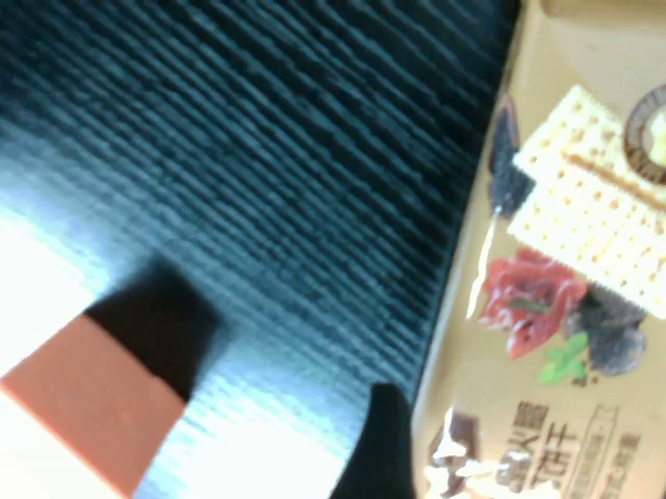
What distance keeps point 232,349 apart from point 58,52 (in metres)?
0.077

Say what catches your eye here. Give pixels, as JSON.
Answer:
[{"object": "packet", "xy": [583, 261]}]

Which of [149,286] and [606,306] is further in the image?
[149,286]

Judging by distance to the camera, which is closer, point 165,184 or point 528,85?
point 528,85

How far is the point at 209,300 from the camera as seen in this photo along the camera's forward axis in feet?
0.499

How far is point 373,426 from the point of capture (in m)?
0.097

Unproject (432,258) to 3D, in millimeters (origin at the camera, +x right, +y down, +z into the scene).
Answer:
(23, -1, 144)

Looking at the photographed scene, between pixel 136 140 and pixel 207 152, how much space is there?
0.053 feet

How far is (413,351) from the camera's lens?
0.151 metres

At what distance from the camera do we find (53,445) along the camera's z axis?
4.87 inches

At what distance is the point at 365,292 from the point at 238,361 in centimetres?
3.7

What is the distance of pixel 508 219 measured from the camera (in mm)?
121

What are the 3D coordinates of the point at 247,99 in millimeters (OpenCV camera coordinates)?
(-18, -35, 137)

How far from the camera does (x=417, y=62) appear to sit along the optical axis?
13.1cm

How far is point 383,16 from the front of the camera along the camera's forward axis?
0.129 meters

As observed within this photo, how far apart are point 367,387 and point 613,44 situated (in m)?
0.091

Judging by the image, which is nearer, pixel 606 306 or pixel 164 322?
pixel 606 306

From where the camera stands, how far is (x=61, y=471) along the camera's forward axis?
125 mm
